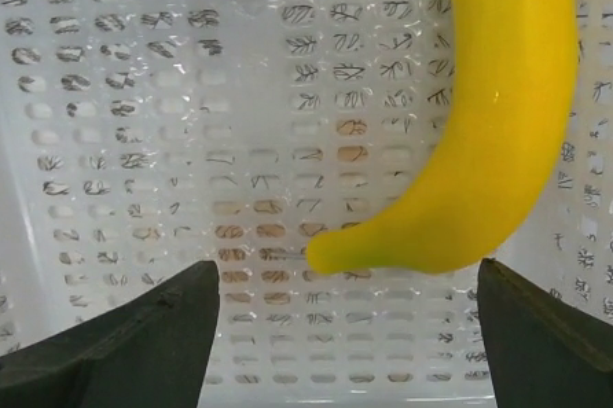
Can you confirm the jaws are lined up with the yellow banana to within 1.8 cm?
Answer:
No
What's the approach-axis offset to the yellow banana from the fingertips?
Answer:
Roughly 2.1 cm
